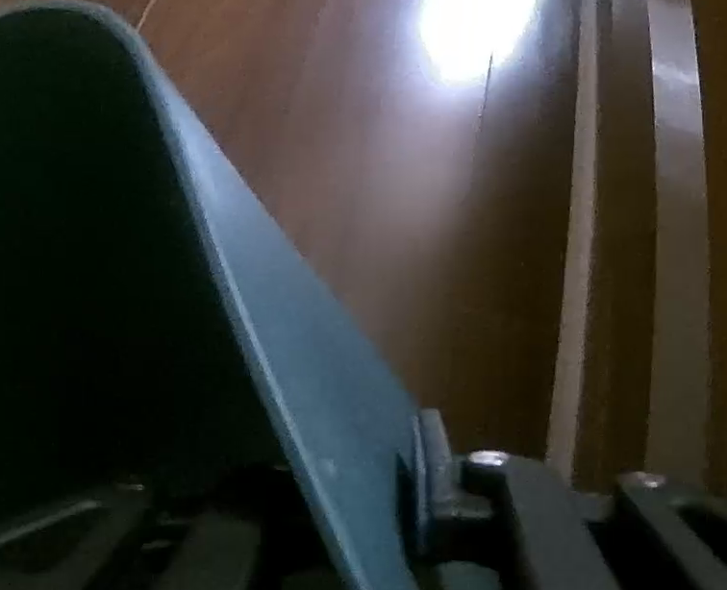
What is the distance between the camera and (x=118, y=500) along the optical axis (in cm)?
8.5

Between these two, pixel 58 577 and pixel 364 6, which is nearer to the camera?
pixel 58 577

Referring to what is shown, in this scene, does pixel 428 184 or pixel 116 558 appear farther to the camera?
pixel 428 184

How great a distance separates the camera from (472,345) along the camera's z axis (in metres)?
0.474

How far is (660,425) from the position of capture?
41.3cm

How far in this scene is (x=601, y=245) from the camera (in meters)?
0.487

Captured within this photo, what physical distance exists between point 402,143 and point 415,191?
0.133 feet

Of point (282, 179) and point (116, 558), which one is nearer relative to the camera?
point (116, 558)

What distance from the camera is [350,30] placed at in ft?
1.788

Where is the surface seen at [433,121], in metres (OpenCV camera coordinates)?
(0.053, -0.131, 0.531)

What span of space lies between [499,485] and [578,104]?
20.43 inches

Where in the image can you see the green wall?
(262, 298)

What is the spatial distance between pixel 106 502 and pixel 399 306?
1.299 ft

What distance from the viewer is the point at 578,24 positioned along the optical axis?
0.597m

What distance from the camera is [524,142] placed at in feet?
1.770

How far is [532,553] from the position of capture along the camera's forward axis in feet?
0.238

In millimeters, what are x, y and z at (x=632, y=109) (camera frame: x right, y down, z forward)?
(212, -145, 523)
